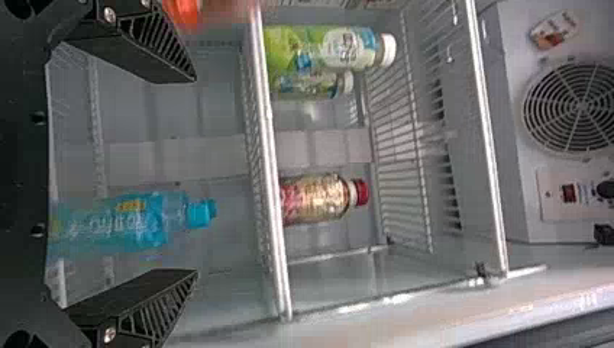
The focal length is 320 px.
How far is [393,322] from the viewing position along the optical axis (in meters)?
0.334

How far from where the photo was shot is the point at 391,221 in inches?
28.02

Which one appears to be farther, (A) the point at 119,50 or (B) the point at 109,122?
(B) the point at 109,122

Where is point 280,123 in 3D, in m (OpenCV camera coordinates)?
(-0.070, -0.108, 0.698)

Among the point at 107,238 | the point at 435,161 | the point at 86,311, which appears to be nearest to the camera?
the point at 86,311

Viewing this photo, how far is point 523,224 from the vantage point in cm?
58.9

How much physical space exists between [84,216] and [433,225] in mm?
666

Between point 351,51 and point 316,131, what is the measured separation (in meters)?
0.317

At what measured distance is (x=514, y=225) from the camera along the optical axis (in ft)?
1.998

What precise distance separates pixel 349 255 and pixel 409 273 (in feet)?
0.634

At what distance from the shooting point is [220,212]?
2.181 feet

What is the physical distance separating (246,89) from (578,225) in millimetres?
662

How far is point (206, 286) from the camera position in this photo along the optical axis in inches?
21.41

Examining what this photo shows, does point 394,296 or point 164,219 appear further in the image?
point 394,296

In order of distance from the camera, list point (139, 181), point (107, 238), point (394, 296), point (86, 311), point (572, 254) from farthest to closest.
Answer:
1. point (139, 181)
2. point (572, 254)
3. point (394, 296)
4. point (107, 238)
5. point (86, 311)

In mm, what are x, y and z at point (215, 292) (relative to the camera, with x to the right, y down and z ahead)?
(-157, 194, 508)

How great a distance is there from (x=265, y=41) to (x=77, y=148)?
17.91 inches

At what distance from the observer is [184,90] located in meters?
0.657

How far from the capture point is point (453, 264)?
0.502m

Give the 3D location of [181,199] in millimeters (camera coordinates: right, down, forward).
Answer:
(-155, 32, 373)

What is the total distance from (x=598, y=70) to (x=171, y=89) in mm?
785

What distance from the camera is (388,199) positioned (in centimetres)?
71.8

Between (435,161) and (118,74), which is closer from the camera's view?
(118,74)
